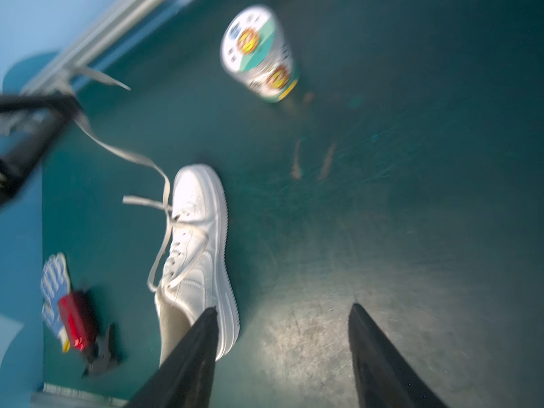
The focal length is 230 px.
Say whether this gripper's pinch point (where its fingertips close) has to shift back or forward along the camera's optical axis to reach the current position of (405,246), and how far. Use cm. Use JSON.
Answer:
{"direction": "forward", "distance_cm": 17.6}

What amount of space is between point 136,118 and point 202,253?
1.205 feet

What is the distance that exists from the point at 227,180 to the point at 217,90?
0.16 m

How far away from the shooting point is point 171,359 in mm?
72

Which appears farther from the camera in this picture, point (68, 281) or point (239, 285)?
point (68, 281)

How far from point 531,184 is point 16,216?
108.0 centimetres

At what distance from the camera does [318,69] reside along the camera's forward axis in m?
0.33

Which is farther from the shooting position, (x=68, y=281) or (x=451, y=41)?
(x=68, y=281)

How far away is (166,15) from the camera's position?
475mm

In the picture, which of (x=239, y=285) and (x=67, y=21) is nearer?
(x=239, y=285)

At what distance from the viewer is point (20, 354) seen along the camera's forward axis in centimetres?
67.2

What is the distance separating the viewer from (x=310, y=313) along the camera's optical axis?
12.82 inches

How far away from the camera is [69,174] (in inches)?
25.04

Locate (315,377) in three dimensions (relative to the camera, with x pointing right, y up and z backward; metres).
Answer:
(0.059, -0.215, -0.322)

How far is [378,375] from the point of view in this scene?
0.218 feet

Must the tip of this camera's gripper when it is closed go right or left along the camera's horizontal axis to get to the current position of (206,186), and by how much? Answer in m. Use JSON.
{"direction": "left", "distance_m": 0.105}

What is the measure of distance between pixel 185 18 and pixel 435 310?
0.63 meters

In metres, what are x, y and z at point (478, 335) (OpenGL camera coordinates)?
(0.216, -0.128, -0.244)

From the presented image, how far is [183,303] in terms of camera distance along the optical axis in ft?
1.00

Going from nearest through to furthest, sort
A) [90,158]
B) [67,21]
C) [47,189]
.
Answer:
[67,21], [90,158], [47,189]

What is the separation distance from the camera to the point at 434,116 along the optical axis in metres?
0.26

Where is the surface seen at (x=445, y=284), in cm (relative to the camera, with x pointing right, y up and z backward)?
(19.3, -8.3, -25.6)

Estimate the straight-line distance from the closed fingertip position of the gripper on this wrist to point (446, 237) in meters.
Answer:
0.25

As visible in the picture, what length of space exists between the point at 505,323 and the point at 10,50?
38.12 inches

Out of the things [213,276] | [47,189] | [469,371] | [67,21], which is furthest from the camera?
[47,189]

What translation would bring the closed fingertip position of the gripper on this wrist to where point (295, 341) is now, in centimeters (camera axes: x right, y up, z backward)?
(3.1, -13.6, -23.7)

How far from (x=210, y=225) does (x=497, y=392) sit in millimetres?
370
